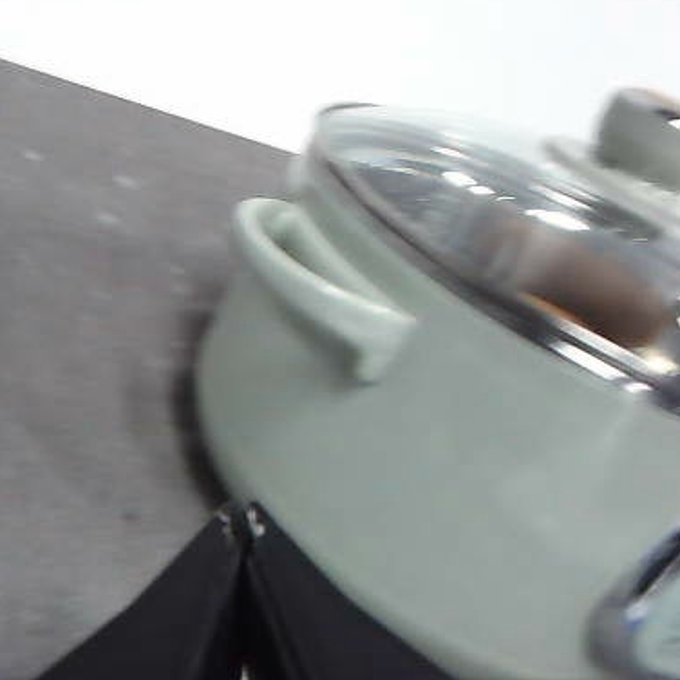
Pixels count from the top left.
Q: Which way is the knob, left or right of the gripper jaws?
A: Horizontally, the knob is offset from the gripper to the right.
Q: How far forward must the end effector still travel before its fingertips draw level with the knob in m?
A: The approach depth from the fingertips to the knob is about 0.176 m.
